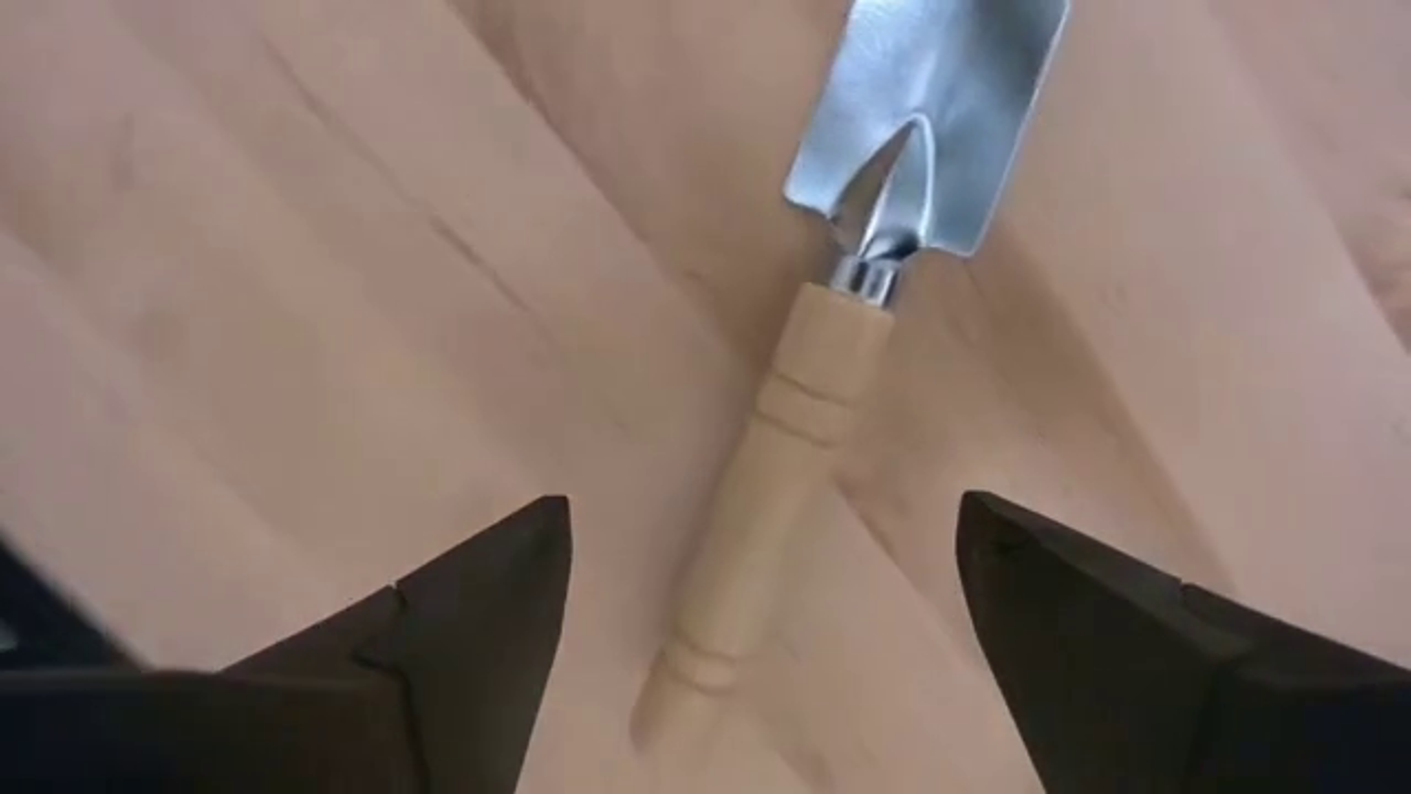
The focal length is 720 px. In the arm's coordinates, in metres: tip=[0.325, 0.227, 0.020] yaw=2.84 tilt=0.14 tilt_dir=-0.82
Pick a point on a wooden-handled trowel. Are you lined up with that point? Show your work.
Wooden-handled trowel: at (913, 133)
Going straight down, the gripper lands at: (770, 489)
Offset right in the image ≈ 0.021 m
Offset up in the image ≈ 0.057 m
Image right, in the arm's axes = (cos(yaw), sin(yaw)) = (cos(2.84), sin(2.84)) = (-0.955, 0.297)
Image up, in the arm's axes = (-sin(yaw), cos(yaw)) = (-0.297, -0.955)
Move = offset right * image right + offset up * image up = 0.021 * (-0.955, 0.297) + 0.057 * (-0.297, -0.955) = (-0.037, -0.048) m
Goal = tip + move = (0.325, 0.227) + (-0.037, -0.048) = (0.288, 0.179) m
Distance to move = sqrt((-0.037)^2 + (-0.048)^2) = 0.061 m
Lined up (within 0.02 m)? 0.061 >= 0.02, so no
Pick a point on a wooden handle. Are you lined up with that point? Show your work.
Wooden handle: at (834, 331)
Going straight down, the gripper lands at: (770, 489)
Offset right in the image ≈ 0.010 m
Offset up in the image ≈ 0.026 m
Image right, in the arm's axes = (cos(yaw), sin(yaw)) = (cos(2.84), sin(2.84)) = (-0.955, 0.297)
Image up, in the arm's axes = (-sin(yaw), cos(yaw)) = (-0.297, -0.955)
Move = offset right * image right + offset up * image up = 0.010 * (-0.955, 0.297) + 0.026 * (-0.297, -0.955) = (-0.017, -0.022) m
Goal = tip + move = (0.325, 0.227) + (-0.017, -0.022) = (0.308, 0.205) m
Distance to move = sqrt((-0.017)^2 + (-0.022)^2) = 0.028 m
Lined up (within 0.02 m)? 0.028 >= 0.02, so no
